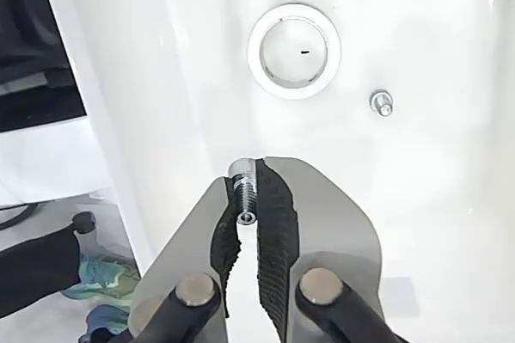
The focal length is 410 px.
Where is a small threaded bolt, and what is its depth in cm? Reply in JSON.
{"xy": [242, 173], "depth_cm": 12.9}
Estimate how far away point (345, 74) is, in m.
0.23
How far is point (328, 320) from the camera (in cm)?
8.1
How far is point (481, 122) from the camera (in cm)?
23.5
